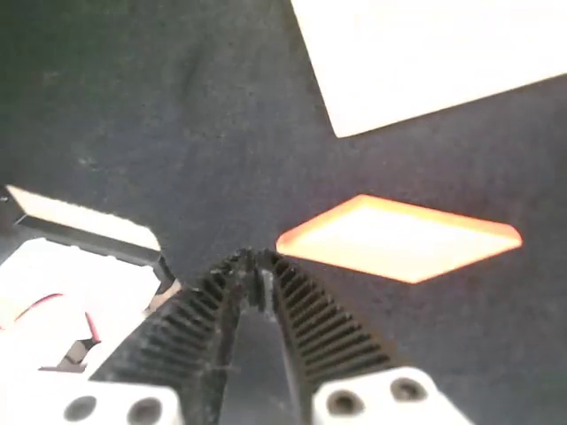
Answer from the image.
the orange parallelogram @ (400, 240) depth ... 13.3 cm
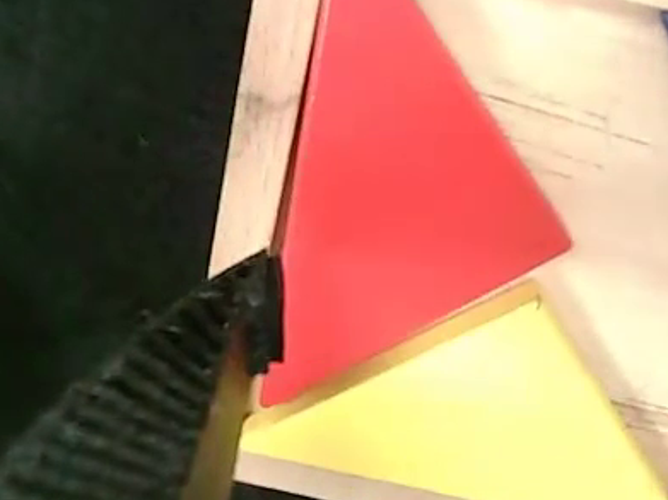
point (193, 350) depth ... 10.5 cm
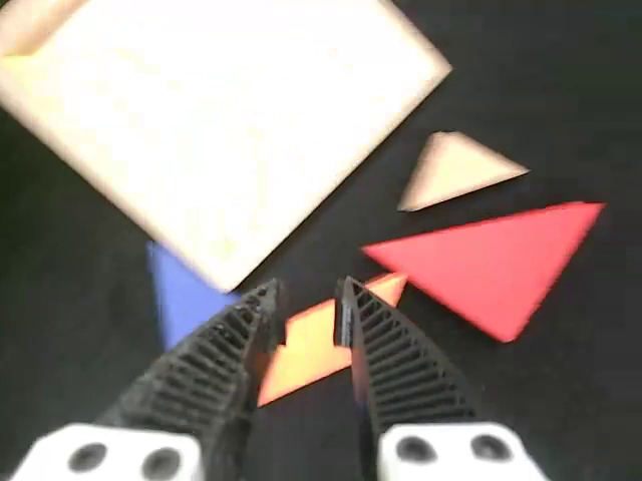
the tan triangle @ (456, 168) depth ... 18.0 cm
